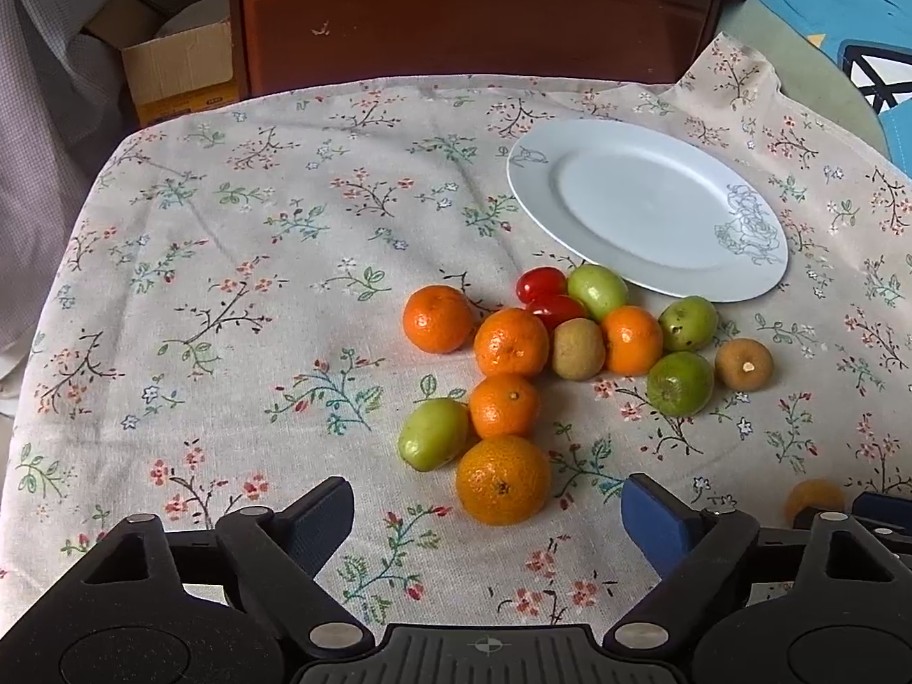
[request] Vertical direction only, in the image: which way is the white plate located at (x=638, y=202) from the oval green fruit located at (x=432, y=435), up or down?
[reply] up
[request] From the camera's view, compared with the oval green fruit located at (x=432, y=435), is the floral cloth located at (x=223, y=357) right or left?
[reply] left
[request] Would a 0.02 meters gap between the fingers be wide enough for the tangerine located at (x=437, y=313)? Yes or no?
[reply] no
